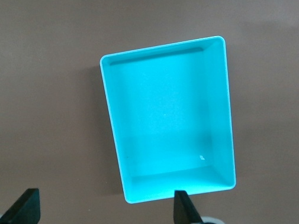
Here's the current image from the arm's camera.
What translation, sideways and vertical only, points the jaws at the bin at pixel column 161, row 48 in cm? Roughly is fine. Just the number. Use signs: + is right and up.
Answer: [9, 15]
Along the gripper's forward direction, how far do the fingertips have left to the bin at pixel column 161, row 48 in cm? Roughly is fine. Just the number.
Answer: 30
